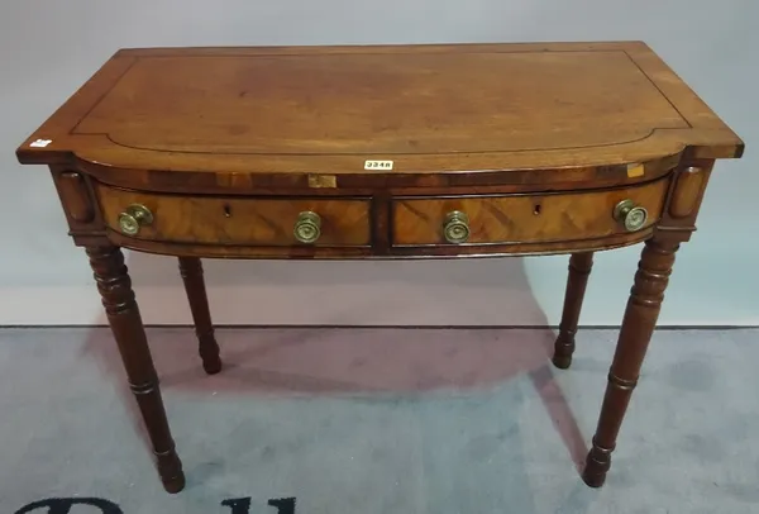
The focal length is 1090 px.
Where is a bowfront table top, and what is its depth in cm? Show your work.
Pixel: (382, 174)
Opposite edges: (23, 158), (741, 148)
Size in pixels = √((741 - 23)² + (158 - 148)²) = 718 px
True size ≈ 93.5 cm
Depth = focal length · true size / size in pixels = 1090 · 93.5 / 718 = 141.9 cm
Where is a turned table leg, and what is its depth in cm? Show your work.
Pixel: (630, 352)
Opposite edges: (592, 486), (663, 241)
Size in pixels = √((663 - 592)² + (486 - 241)²) = 255 px
True size ≈ 36.3 cm
Depth = focal length · true size / size in pixels = 1090 · 36.3 / 255 = 155.2 cm
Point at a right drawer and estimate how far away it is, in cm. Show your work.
Pixel: (526, 217)
Opposite edges: (392, 224), (663, 204)
Size in pixels = √((663 - 392)² + (224 - 204)²) = 272 px
True size ≈ 34.5 cm
Depth = focal length · true size / size in pixels = 1090 · 34.5 / 272 = 138.3 cm
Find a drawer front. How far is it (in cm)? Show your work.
Pixel: (237, 218)
Opposite edges: (103, 213), (368, 225)
Size in pixels = √((368 - 103)² + (225 - 213)²) = 265 px
True size ≈ 34.1 cm
Depth = focal length · true size / size in pixels = 1090 · 34.1 / 265 = 140.3 cm
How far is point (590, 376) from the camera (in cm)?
195.3
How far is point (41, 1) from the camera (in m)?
1.911
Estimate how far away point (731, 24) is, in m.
1.929
